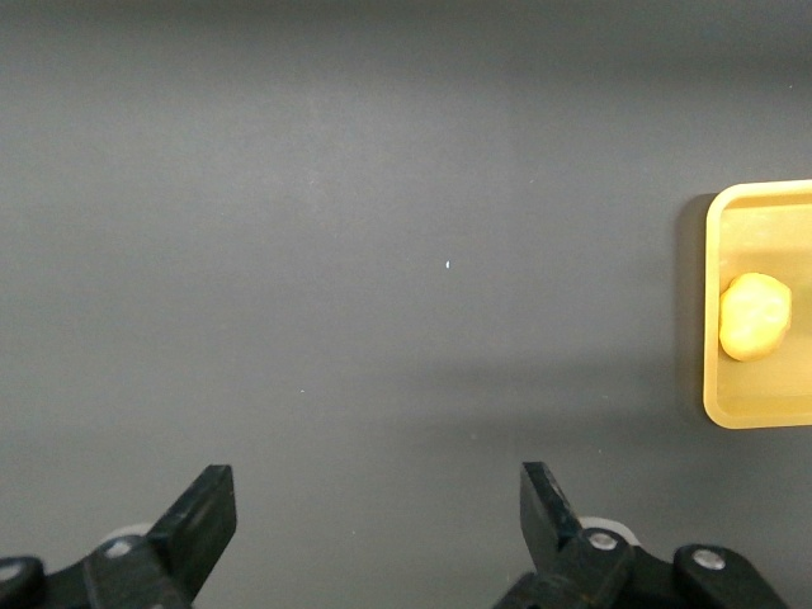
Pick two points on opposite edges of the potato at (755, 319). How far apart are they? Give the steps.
Actual size ≈ 9.0 cm
Edge pixels: (755, 273), (755, 359)
Apparent size = 359 - 273 = 86 px
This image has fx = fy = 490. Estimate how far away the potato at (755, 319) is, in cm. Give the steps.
Depth = focal length * actual size / apparent size = 490 * 9.0 / 86 = 51.3 cm
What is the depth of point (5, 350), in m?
0.560
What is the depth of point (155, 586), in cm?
8.6
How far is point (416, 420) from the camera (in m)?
0.567
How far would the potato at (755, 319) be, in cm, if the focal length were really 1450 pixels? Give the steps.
Depth = focal length * actual size / apparent size = 1450 * 9.0 / 86 = 151.7 cm
